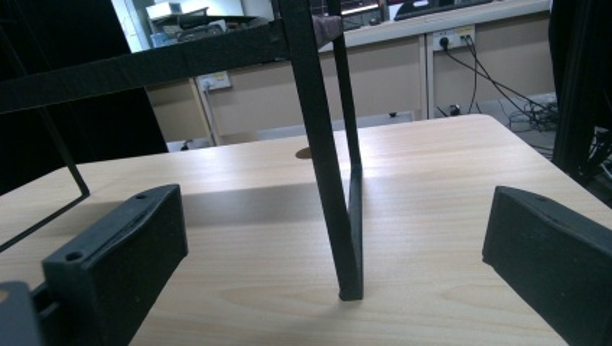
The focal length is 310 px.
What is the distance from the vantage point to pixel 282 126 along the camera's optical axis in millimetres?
1770

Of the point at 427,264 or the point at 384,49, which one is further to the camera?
the point at 384,49

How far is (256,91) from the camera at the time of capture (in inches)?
67.30

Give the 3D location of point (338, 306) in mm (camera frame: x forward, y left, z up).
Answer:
(190, -20, -81)

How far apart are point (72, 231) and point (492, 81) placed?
5.511 feet

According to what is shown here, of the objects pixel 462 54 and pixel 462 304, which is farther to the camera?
pixel 462 54

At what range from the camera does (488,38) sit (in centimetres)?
141.3

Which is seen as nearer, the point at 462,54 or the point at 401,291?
the point at 401,291

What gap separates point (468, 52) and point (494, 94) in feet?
0.813

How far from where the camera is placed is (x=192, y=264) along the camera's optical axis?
256 mm

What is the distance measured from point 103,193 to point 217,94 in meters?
1.401

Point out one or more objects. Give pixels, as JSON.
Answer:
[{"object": "black rack leg", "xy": [339, 216]}]

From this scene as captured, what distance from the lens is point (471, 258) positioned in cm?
20.5

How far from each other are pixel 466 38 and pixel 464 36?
0.049 ft

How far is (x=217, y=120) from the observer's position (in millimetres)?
1825

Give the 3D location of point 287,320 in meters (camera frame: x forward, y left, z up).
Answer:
(0.188, 0.011, -0.089)

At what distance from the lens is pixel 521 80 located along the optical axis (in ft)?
4.786

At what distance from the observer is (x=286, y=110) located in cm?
172.3
